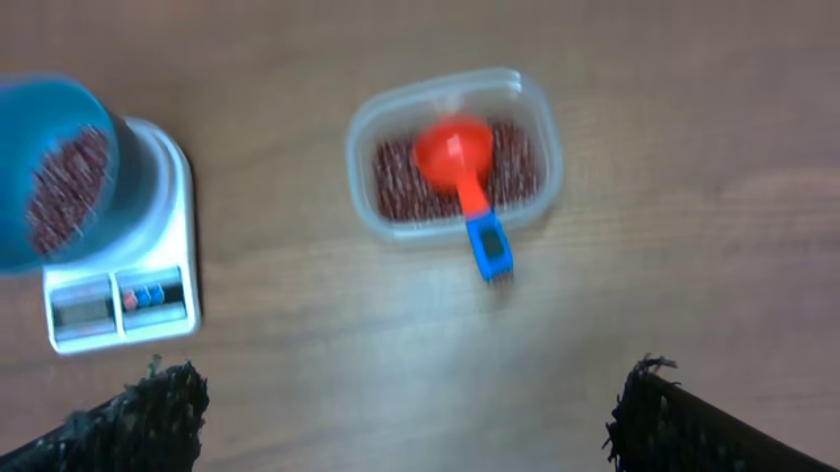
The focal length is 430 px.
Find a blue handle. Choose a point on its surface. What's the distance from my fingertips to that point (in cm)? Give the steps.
Where the fingertips would meet: at (415, 390), depth ≈ 9.5 cm
Blue handle: at (491, 248), depth ≈ 29.0 cm
Forward = object depth − fingertip depth = 29.0 − 9.5 = 19.5 cm
Right of the fingertips ≈ 5.1 cm
Down from the fingertips ≈ -2.5 cm
Straight-line distance = √(forward² + right² + down²) = √(19.5² + 5.1² + (-2.5)²) = 20.3 cm
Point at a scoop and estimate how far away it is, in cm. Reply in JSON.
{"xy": [453, 144], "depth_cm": 35.1}
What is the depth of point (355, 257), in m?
0.397
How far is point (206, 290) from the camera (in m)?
0.413
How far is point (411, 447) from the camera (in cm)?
35.8
